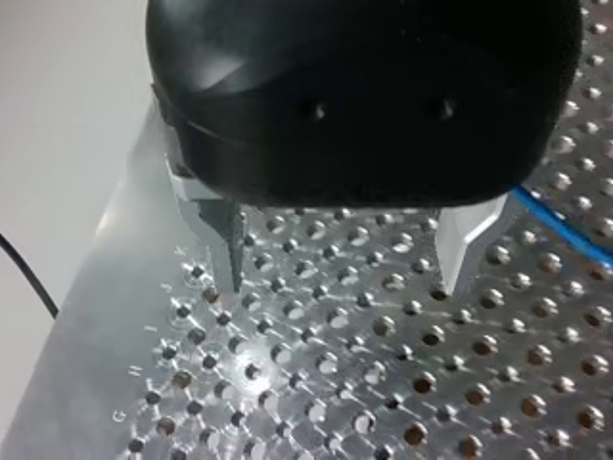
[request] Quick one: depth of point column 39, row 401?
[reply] 25.9 centimeters.
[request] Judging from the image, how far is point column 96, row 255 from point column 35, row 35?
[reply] 134.5 centimeters.
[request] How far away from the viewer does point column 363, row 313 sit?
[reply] 24.8 centimeters.
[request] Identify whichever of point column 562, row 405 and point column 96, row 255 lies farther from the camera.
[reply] Point column 96, row 255.
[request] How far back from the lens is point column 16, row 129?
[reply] 128.7 centimeters.
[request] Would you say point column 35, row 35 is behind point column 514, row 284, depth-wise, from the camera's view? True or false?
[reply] True.
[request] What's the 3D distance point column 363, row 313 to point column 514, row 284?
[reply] 6.4 centimeters.
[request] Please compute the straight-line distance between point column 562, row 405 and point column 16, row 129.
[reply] 132.9 centimeters.
